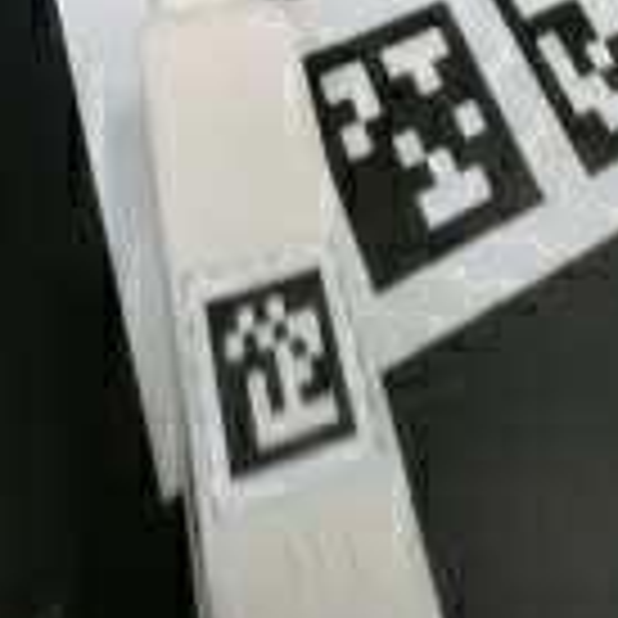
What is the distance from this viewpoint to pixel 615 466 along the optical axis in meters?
0.144

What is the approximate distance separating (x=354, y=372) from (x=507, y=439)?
0.158 feet

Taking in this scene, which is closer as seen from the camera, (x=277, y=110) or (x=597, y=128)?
(x=277, y=110)

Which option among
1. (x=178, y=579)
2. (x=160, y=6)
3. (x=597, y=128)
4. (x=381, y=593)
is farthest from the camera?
(x=597, y=128)

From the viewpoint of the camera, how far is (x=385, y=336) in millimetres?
153

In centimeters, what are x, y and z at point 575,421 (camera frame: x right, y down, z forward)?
(5.6, 1.3, 14.8)

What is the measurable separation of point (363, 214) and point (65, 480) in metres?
0.072

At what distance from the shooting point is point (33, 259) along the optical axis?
0.154 metres

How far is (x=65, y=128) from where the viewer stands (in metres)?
0.169

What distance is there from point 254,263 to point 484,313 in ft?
0.202

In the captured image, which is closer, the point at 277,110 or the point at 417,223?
the point at 277,110

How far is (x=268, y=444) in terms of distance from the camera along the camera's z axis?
10.6cm

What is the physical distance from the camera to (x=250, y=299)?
0.381 feet

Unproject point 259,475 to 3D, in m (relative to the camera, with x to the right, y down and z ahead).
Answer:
(-0.007, 0.014, 0.104)

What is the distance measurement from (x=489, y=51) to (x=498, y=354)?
0.059 metres

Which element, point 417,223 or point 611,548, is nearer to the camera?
point 611,548

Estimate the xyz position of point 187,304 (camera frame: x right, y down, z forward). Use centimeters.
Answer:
(-2.0, 0.0, 11.5)

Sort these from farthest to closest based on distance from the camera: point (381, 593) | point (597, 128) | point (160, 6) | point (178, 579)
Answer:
point (597, 128) > point (160, 6) > point (178, 579) > point (381, 593)

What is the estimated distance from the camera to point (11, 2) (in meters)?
0.185

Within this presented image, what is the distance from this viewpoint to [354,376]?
11.2cm

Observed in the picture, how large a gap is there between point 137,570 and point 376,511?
4.9cm

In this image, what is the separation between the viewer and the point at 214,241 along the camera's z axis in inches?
4.73
